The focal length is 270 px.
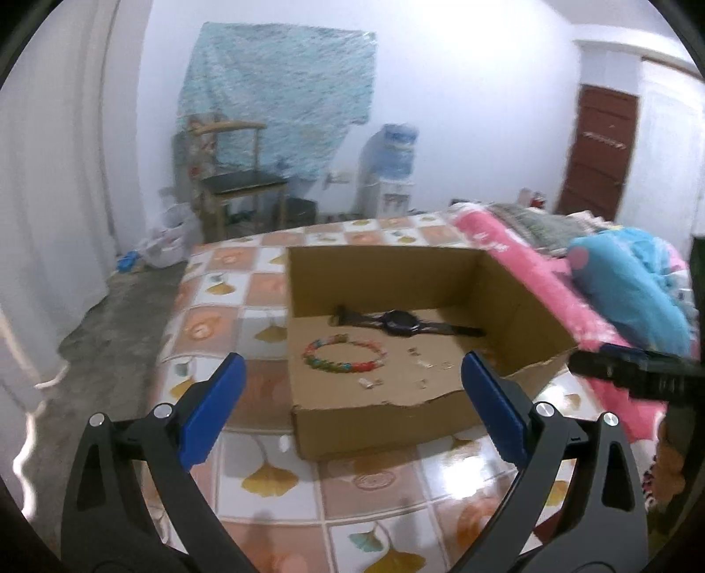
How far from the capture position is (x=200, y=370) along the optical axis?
26.7 cm

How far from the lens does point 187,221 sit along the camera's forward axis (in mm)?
1338

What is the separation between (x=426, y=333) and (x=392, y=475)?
21.3 centimetres

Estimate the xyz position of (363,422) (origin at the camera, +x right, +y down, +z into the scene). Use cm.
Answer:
(0.6, 9.5, 16.6)

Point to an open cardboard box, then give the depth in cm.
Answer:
[384, 419], 16.9 cm

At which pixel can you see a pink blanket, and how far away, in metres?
(551, 282), 0.483 metres

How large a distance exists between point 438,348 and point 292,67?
1.852m

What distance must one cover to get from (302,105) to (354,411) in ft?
6.125

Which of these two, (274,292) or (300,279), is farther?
(274,292)

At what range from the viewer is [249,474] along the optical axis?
185 mm

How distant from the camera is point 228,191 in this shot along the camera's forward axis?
3.498ft

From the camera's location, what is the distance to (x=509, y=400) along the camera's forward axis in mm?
70

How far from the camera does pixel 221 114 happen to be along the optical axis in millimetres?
1380

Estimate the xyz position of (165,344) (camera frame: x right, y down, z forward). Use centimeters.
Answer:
(-25.2, 8.3, 29.0)

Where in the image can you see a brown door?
(599, 150)

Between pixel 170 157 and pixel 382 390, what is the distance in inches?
73.66

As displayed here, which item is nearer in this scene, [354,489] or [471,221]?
[354,489]

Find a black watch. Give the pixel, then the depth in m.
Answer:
(399,322), 0.368 m

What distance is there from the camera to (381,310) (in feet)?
1.322

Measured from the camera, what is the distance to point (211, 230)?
1387 mm

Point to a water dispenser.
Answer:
(390, 172)

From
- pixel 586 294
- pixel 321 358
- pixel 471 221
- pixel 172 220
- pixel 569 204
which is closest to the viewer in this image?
pixel 321 358

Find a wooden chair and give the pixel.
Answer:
(238, 176)
